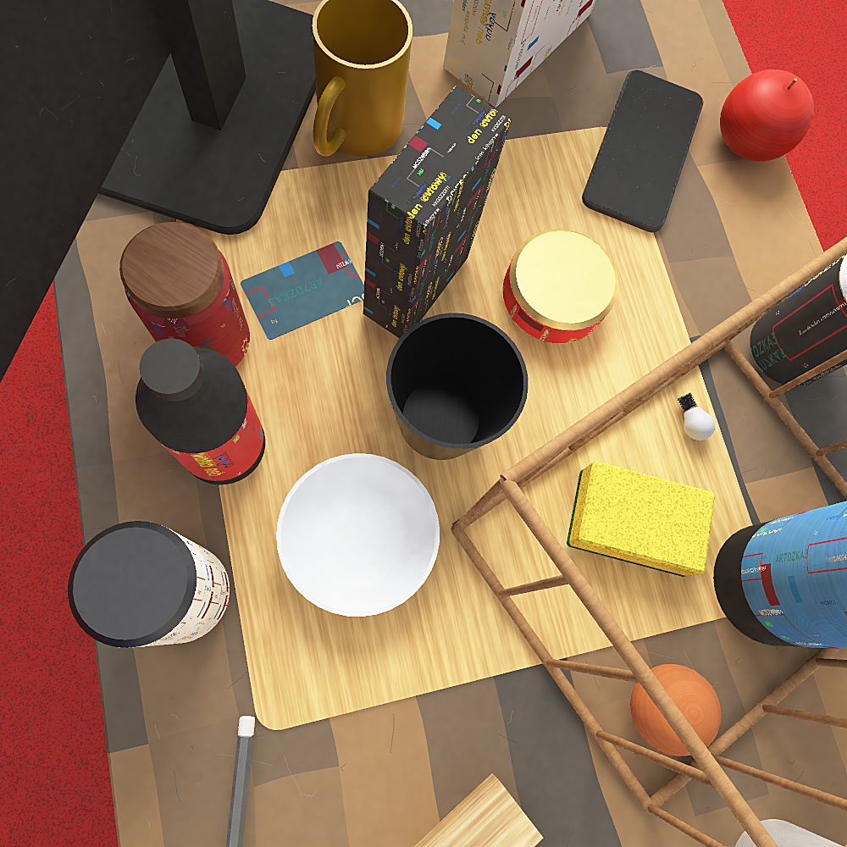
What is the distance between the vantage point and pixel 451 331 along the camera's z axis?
1.614 ft

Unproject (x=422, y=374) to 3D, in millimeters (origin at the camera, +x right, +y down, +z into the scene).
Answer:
(-1, -36, 538)

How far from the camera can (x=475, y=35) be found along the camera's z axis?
1.919ft

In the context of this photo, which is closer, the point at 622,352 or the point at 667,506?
the point at 667,506

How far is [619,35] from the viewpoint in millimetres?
669

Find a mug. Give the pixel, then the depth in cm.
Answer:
(360, 87), 53.0 cm

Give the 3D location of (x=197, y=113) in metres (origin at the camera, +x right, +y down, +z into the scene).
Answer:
(-0.178, -0.244, 0.578)

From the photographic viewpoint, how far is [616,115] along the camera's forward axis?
633 millimetres

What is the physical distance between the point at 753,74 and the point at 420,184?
1.208ft

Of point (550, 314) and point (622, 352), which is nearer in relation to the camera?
point (550, 314)

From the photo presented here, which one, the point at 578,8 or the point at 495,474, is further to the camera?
the point at 578,8

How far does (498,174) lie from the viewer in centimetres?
61.5

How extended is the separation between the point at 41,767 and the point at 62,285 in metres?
1.029

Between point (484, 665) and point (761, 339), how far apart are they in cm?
32.9

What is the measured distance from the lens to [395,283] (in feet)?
1.598

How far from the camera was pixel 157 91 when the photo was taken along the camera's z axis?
1.947 ft

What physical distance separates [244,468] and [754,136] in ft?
1.591

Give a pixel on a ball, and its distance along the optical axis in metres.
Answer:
[687,700], 0.461 metres

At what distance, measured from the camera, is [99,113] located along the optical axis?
0.459m
